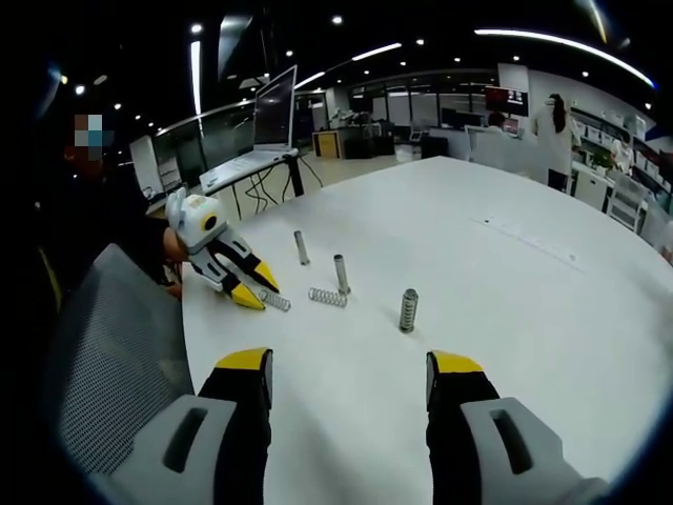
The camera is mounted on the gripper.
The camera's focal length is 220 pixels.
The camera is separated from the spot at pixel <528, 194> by 547 mm.
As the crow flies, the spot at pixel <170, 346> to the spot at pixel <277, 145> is 561 mm.
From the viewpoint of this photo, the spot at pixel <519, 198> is 515 mm away.
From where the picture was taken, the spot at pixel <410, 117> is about 5061 mm away.
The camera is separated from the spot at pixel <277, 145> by 561 mm.
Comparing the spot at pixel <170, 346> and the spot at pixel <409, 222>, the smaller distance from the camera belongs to the spot at pixel <170, 346>.
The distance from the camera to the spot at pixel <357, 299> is 288 mm.
